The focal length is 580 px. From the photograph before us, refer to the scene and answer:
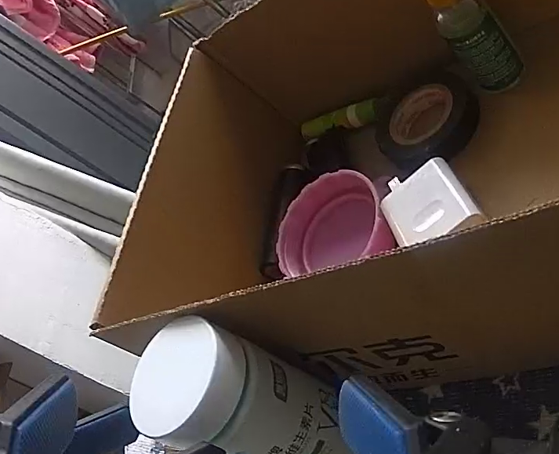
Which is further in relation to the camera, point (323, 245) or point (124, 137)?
point (124, 137)

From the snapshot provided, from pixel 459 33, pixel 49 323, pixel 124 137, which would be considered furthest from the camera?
pixel 124 137

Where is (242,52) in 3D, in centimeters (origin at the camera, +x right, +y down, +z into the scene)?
(-2.5, -13.0, 42.8)

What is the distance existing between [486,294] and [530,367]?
82 millimetres

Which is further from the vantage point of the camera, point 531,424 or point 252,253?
point 252,253

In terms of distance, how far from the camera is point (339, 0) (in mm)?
374

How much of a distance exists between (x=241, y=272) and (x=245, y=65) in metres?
0.158

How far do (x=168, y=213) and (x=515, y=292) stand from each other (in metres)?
0.235

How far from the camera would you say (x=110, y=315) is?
0.317 meters

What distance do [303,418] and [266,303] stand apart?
0.066 m

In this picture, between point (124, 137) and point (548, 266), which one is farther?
point (124, 137)

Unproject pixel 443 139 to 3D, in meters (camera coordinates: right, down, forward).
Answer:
(0.101, -0.053, 0.349)

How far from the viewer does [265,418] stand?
242 mm

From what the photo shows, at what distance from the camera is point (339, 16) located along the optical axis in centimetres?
38.5

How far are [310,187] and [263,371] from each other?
6.67 inches

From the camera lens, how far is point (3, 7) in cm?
201.5

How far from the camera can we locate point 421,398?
0.954 ft

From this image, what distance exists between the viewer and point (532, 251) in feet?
0.550

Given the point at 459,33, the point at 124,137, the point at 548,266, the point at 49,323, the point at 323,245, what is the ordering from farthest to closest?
the point at 124,137, the point at 49,323, the point at 323,245, the point at 459,33, the point at 548,266

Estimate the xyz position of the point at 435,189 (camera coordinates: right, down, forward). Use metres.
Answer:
(0.086, -0.021, 0.316)

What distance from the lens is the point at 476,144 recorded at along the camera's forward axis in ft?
1.146

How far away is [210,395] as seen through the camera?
0.226 metres

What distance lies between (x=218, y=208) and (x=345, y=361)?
0.548ft
